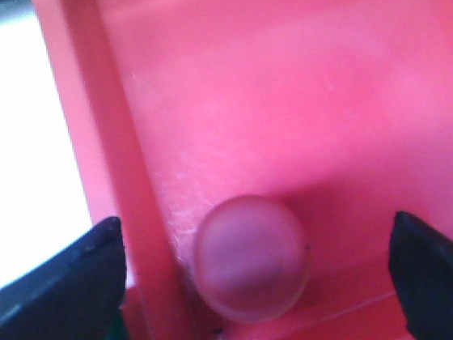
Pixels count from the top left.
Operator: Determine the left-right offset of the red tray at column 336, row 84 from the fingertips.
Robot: Right: 4.0 cm.
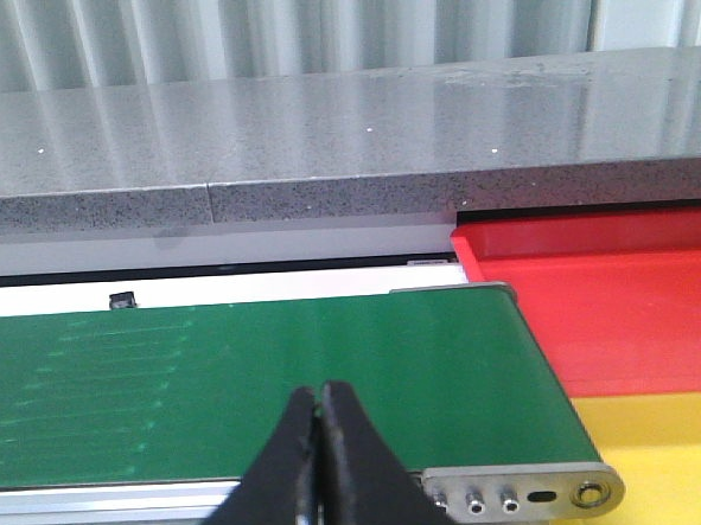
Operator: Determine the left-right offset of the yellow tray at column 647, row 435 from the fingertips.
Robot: Right: 18.0 cm.
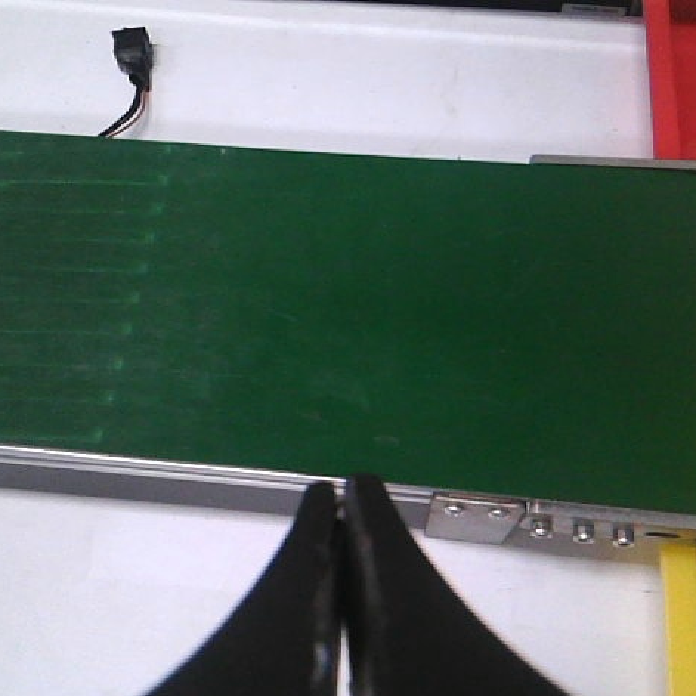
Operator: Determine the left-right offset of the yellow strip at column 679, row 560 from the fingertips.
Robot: Right: 12.7 cm.
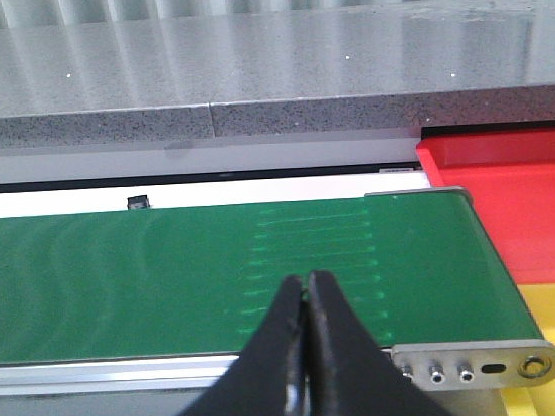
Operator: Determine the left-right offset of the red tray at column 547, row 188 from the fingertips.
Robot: Right: 23.6 cm.
